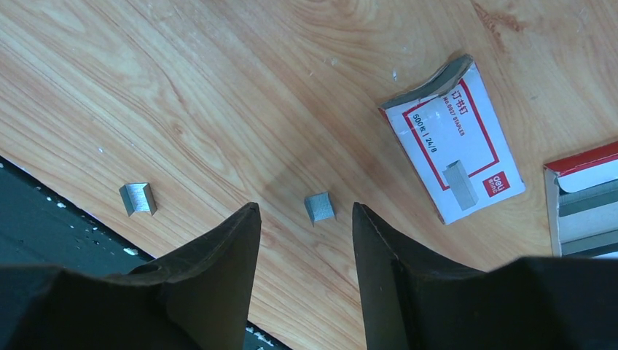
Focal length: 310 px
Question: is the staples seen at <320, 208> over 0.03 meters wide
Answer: No.

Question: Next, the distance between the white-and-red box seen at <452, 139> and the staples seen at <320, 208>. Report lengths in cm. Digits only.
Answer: 7.0

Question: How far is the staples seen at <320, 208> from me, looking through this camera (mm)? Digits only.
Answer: 161

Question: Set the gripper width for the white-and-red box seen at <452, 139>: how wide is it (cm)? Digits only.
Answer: 3.8

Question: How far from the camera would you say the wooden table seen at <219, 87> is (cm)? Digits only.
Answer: 13.7

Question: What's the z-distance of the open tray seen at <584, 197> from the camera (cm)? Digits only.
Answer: 14.9

